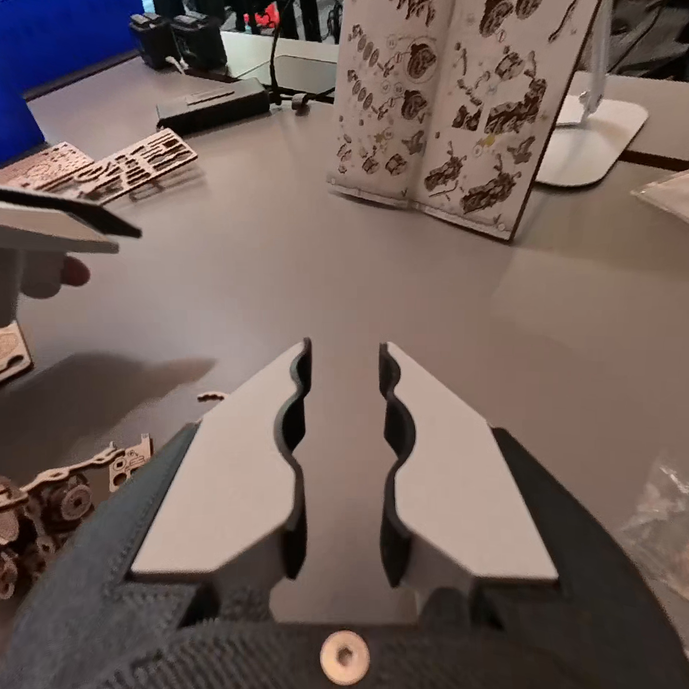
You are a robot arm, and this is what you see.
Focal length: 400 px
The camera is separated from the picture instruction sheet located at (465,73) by 28.4 cm.
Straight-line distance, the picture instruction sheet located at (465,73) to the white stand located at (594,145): 15.9 cm.
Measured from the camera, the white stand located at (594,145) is 36.4 cm away.
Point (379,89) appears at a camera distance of 31.6 cm.
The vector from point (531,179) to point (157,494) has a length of 28.9 cm.
